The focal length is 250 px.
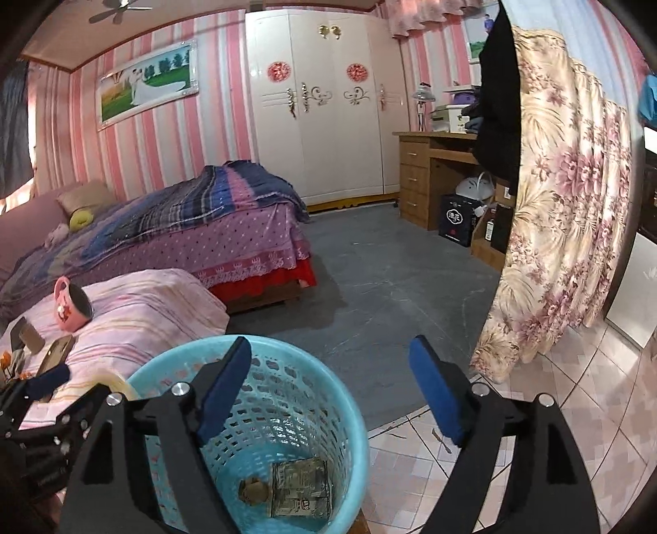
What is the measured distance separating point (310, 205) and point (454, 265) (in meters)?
1.477

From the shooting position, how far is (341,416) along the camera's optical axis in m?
0.179

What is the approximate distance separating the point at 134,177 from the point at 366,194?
261.8cm

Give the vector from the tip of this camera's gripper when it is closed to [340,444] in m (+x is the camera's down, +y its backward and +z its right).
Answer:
(0.121, -0.060, 0.009)

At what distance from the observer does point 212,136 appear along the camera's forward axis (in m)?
2.249

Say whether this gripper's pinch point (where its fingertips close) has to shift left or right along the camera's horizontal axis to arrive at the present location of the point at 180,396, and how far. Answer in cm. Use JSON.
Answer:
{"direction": "left", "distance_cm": 5.0}

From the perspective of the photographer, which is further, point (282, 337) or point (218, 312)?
point (282, 337)

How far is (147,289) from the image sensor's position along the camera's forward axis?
373mm

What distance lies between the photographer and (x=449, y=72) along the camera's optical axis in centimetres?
152.6

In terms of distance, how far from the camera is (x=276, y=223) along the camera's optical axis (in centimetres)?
88.0

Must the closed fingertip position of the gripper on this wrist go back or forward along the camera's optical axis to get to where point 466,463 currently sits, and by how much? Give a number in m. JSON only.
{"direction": "back", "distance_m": 0.085}

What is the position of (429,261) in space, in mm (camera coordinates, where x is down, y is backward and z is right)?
(-48, -1380, 576)

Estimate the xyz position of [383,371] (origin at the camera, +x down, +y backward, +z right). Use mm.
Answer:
(333, -769, 177)

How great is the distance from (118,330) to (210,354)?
7.09 inches

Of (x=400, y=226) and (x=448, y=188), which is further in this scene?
(x=400, y=226)

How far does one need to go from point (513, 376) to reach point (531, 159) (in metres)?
0.663

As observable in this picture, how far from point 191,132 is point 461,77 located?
8.825 ft

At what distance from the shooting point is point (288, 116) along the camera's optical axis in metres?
1.904

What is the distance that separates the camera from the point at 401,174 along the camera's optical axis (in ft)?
6.239

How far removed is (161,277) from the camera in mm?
427

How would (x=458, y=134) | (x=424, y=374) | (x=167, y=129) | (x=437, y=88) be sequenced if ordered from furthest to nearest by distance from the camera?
(x=167, y=129), (x=437, y=88), (x=458, y=134), (x=424, y=374)

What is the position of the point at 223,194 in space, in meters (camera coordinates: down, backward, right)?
(-0.311, -0.946, -0.433)

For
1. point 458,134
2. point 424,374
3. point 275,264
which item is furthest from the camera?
point 458,134

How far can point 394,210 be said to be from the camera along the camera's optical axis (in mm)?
2270

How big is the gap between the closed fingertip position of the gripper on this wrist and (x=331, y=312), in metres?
0.954

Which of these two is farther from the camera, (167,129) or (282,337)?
(167,129)

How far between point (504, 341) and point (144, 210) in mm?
1569
